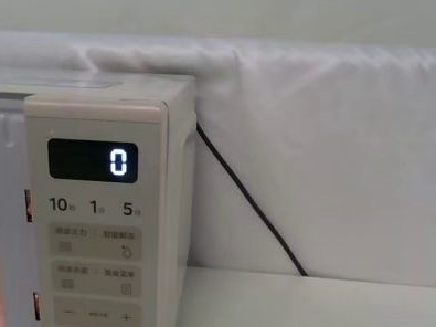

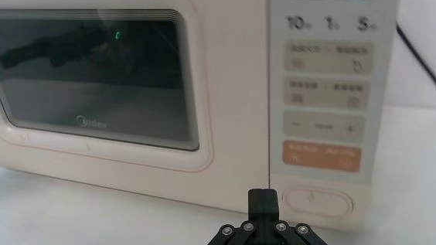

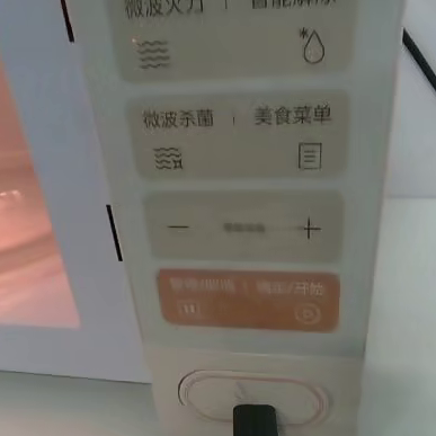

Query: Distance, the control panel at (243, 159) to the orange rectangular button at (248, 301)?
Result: ~0.049 m
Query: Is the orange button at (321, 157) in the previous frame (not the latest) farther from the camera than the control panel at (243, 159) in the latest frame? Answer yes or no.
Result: Yes
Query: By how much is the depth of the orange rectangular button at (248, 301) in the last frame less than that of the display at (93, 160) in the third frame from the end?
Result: 0.106 m
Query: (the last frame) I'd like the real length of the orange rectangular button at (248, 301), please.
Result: ~0.061 m
